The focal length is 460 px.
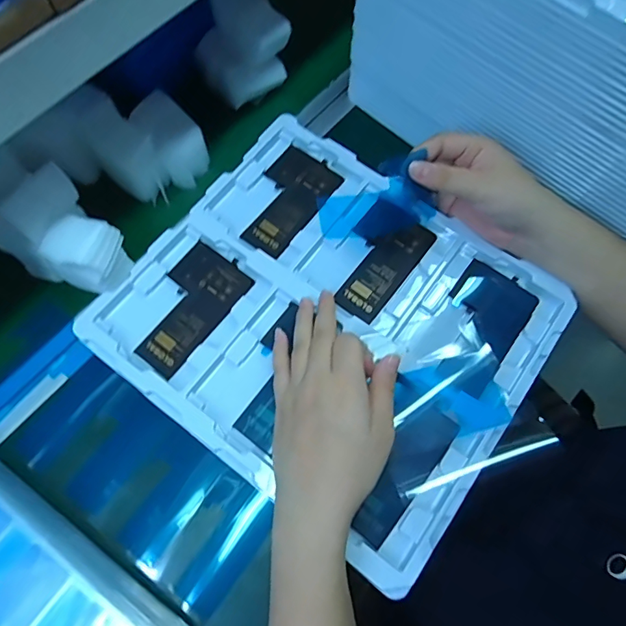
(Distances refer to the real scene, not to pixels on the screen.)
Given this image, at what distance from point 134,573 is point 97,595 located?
3.7 cm

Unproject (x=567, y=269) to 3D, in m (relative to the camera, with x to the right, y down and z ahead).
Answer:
(0.208, -0.036, 0.378)

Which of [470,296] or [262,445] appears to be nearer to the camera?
[262,445]

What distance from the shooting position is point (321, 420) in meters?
0.30

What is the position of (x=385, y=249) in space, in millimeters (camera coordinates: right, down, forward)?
(64, -56, 411)

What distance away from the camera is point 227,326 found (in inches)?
14.97

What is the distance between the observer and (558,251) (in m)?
0.37

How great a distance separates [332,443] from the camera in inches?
11.75

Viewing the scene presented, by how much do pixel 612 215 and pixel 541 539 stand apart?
26.4 centimetres

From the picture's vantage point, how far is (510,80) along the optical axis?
0.36 m

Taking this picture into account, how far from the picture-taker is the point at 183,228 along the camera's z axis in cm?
41.0

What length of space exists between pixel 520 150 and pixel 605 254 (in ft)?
0.37

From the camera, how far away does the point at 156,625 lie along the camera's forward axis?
32.0 centimetres

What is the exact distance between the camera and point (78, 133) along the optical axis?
423mm

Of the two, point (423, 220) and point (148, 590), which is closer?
point (148, 590)

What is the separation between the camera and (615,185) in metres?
0.36

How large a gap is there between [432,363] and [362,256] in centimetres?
11.2

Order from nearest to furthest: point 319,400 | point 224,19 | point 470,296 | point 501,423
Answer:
point 319,400 → point 501,423 → point 470,296 → point 224,19

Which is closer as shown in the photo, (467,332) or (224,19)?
(467,332)

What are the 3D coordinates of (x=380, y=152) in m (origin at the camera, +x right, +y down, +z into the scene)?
(0.078, -0.185, 0.531)

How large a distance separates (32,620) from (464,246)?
16.92 inches

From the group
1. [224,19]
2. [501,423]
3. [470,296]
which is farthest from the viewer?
[224,19]

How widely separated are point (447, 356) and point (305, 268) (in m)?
0.14
